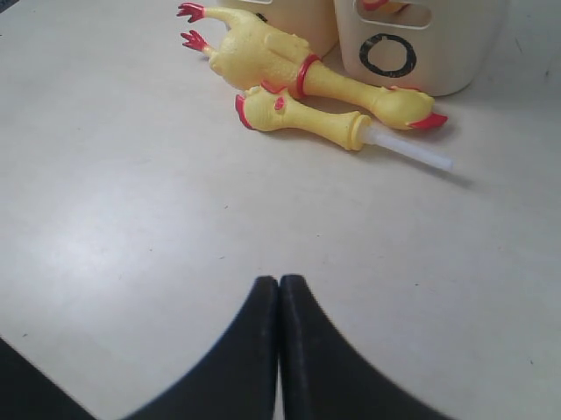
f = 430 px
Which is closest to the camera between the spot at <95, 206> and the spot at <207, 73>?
The spot at <95, 206>.

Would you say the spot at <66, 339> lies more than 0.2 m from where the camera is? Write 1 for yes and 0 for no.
1

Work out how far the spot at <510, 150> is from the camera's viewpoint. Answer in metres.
0.432 m.

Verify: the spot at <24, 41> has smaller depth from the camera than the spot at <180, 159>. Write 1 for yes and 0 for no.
0

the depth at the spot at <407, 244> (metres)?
0.391 m.

